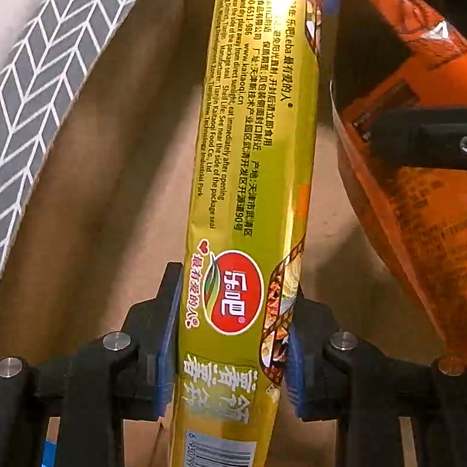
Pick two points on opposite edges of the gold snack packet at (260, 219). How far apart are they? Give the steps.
Actual size ≈ 2.8 cm
Endpoints: (189, 212), (305, 224)
Apparent size = √((305 − 189)² + (224 − 212)²) = 117 px
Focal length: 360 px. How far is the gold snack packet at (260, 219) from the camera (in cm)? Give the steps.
Distance from the camera = focal length × actual size / apparent size = 360 × 2.8 / 117 = 8.6 cm
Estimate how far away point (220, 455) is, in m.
0.083
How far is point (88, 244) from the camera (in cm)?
23.5
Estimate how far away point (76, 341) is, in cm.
22.6
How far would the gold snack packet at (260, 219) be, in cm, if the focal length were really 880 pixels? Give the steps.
Distance from the camera = focal length × actual size / apparent size = 880 × 2.8 / 117 = 21.1 cm
